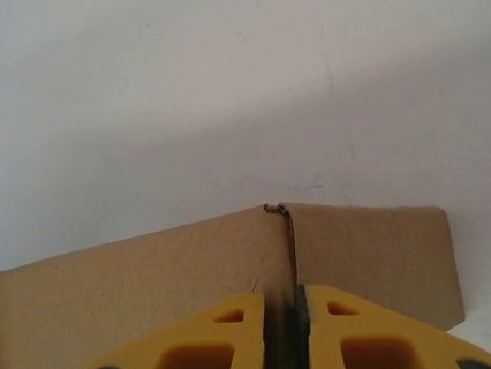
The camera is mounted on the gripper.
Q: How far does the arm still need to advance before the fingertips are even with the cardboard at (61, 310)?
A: 0.030 metres
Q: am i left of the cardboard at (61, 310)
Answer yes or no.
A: no
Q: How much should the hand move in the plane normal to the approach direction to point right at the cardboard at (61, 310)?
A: left 0.070 metres; down 0.032 metres
